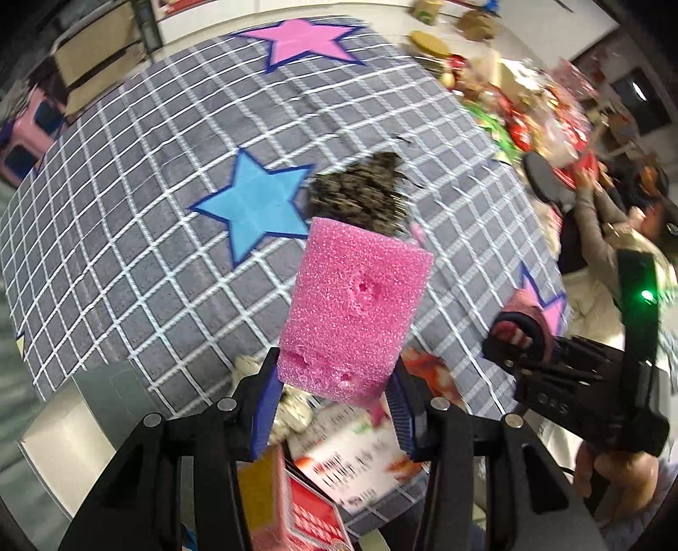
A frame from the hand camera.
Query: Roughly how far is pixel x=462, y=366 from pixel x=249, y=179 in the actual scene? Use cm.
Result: 32
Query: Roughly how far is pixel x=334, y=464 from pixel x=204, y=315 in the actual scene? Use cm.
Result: 18
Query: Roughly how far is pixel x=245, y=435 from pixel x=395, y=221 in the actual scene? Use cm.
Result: 23
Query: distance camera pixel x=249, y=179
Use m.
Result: 0.24
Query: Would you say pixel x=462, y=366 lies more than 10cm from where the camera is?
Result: Yes.
